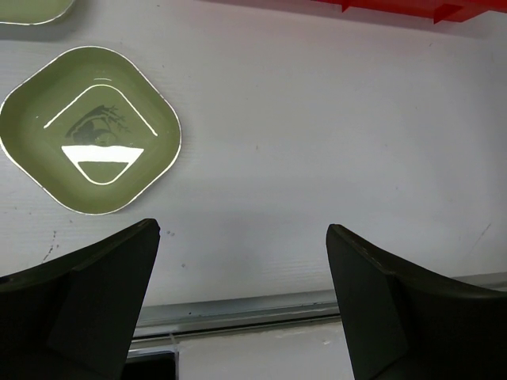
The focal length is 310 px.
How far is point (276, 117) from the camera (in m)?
0.379
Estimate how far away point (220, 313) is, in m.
0.376
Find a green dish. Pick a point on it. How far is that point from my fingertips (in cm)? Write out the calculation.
Where the fingertips would meet: pixel (240, 227), depth ≈ 14.9 cm
Green dish: pixel (89, 128), depth ≈ 32.1 cm
Forward = object depth − fingertip depth = 32.1 − 14.9 = 17.2 cm
Right of the fingertips ≈ -16.5 cm
Down from the fingertips ≈ -8.4 cm
Total distance = √(forward² + right² + down²) = √(17.2² + (-16.5)² + (-8.4)²) = 25.3 cm
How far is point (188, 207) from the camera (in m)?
0.356
